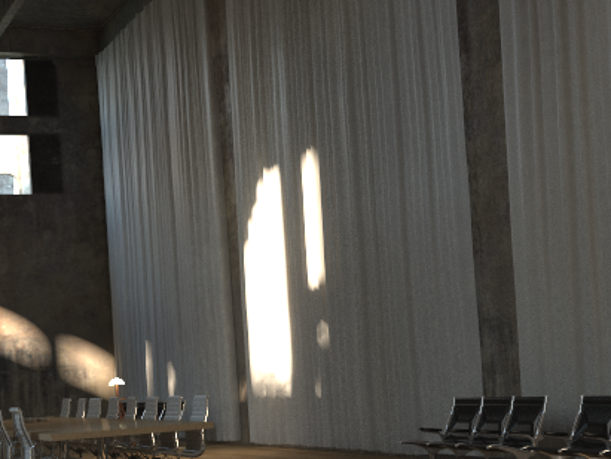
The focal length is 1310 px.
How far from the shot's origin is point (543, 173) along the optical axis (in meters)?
13.5

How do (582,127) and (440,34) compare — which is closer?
(582,127)

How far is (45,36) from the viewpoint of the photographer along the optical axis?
100 feet

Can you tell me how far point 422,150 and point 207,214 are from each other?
8.31 m

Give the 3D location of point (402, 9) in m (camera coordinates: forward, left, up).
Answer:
(16.44, -1.21, 2.71)

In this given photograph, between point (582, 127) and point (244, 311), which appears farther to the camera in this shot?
point (244, 311)

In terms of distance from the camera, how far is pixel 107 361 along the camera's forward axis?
1202 inches

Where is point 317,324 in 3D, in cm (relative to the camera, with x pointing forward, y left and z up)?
(1898, -18, -139)

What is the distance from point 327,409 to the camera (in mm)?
18647

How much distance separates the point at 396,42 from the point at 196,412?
5616 mm

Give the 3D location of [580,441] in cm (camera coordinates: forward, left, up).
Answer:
(1134, -244, -188)

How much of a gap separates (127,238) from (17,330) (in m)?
3.55

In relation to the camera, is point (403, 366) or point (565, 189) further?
point (403, 366)

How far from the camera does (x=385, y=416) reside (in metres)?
16.9

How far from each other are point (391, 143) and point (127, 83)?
41.2ft

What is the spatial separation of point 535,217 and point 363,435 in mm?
5141

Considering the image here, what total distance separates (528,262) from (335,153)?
16.9 feet

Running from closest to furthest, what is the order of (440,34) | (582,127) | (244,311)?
1. (582,127)
2. (440,34)
3. (244,311)

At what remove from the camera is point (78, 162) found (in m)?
30.9

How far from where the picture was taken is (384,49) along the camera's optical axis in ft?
55.5

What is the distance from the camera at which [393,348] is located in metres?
16.7

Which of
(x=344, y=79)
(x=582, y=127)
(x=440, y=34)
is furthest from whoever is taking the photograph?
(x=344, y=79)

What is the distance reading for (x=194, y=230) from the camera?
79.9 feet
